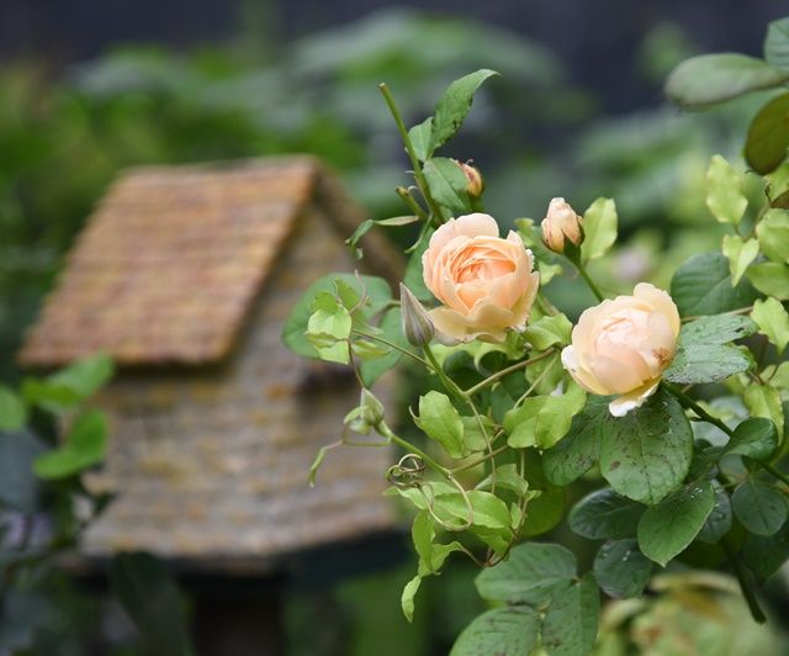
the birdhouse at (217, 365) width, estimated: 0.30 meters
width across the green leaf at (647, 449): 0.05 meters
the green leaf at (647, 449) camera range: 0.99 meters
